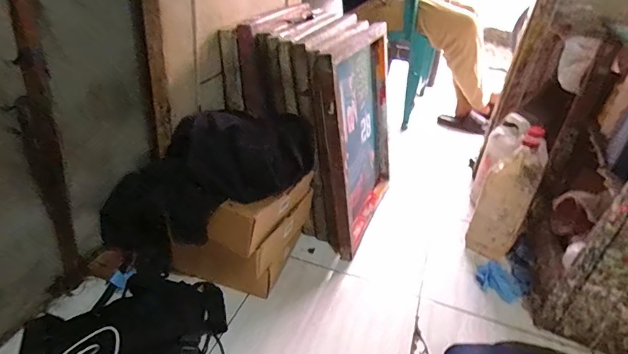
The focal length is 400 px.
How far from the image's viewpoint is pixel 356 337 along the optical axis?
35.86 inches

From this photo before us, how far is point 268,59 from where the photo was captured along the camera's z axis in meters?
1.042

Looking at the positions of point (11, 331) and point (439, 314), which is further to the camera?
point (439, 314)

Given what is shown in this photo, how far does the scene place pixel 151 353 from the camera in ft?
2.460

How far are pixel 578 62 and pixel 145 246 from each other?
1.287m

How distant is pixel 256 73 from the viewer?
1.055 meters

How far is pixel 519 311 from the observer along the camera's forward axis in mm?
991

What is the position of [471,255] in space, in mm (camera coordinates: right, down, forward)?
(452, 226, 1166)

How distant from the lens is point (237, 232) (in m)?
0.808

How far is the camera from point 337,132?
959 millimetres

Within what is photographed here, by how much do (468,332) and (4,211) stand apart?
1.015 metres

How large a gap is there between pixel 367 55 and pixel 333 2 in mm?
1069

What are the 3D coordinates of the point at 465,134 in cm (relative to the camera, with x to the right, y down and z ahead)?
(71.9, -20.3, 192.6)

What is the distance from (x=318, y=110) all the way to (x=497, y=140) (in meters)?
0.651

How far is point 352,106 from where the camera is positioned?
3.683 feet

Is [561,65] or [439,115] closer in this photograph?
[561,65]

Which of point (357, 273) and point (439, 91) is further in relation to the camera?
point (439, 91)

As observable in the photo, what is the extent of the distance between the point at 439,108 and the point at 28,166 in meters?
1.764

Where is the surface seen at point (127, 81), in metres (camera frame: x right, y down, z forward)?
(-0.508, -0.259, 1.103)

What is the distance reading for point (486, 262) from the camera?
3.697 ft

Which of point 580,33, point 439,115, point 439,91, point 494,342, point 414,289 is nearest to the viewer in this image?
point 494,342

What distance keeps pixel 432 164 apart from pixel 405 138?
192 millimetres

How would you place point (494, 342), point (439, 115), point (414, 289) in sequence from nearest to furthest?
1. point (494, 342)
2. point (414, 289)
3. point (439, 115)
